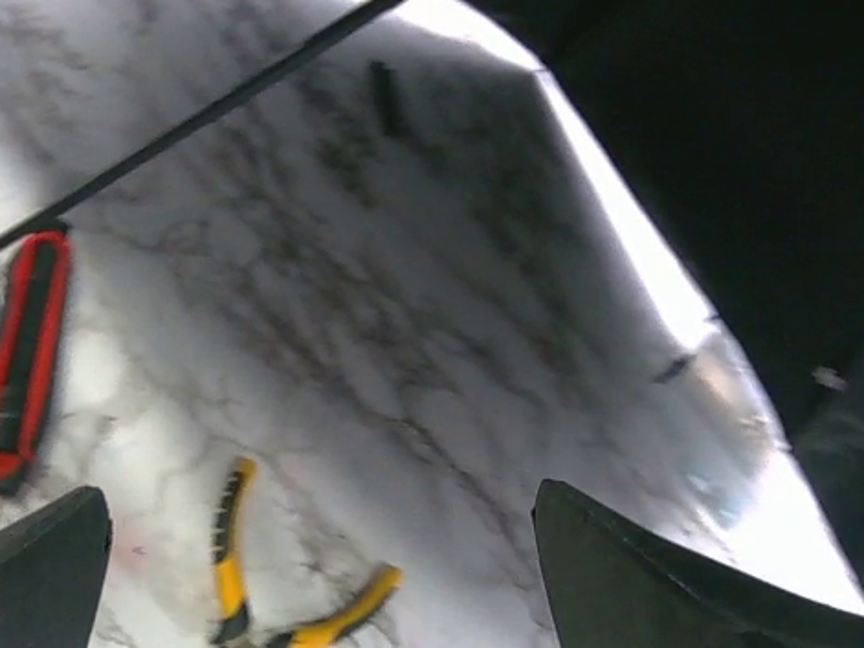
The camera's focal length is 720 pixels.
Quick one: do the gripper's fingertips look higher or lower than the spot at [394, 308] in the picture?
Lower.

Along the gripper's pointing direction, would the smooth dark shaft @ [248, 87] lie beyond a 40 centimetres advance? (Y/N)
N.

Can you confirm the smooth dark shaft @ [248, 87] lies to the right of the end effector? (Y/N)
N.

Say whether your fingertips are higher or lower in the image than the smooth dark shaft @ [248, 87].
Lower.

